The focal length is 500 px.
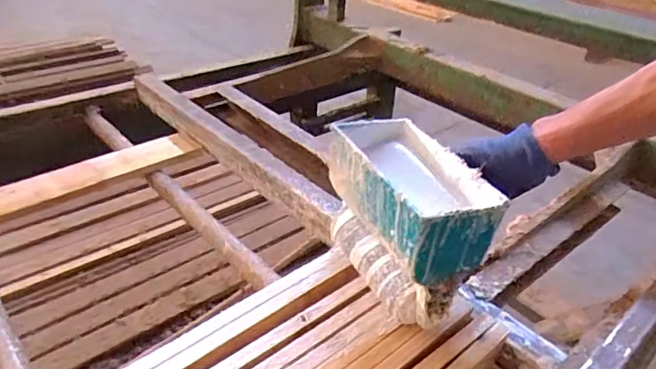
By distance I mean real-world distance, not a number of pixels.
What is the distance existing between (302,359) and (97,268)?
147.9cm

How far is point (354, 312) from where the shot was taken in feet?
1.75

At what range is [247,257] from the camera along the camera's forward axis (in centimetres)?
71.5

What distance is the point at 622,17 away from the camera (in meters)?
0.86

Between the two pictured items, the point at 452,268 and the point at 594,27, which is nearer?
the point at 452,268

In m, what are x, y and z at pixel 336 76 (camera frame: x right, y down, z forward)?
(0.021, -0.268, 1.253)

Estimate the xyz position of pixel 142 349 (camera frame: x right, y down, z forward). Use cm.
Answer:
(-58.0, 51.7, 158.1)

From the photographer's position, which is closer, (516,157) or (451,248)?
(451,248)

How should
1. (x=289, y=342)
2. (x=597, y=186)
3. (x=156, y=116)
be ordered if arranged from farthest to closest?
1. (x=156, y=116)
2. (x=597, y=186)
3. (x=289, y=342)

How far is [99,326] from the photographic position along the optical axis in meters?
1.56

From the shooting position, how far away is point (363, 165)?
49.4cm

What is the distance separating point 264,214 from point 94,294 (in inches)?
27.15

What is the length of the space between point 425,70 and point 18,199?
2.806ft

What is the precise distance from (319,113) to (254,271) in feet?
3.23

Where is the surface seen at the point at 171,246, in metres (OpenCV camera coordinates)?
(-0.571, 0.227, 1.844)

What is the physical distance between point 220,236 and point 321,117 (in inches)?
36.26

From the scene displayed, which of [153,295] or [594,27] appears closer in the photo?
[594,27]

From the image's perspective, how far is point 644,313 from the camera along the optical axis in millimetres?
619

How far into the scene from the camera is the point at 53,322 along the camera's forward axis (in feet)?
5.09

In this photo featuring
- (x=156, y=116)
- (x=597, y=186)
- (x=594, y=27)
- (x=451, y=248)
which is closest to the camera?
(x=451, y=248)

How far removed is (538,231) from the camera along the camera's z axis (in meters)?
0.69

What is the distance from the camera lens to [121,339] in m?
1.55

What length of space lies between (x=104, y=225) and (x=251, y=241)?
555mm
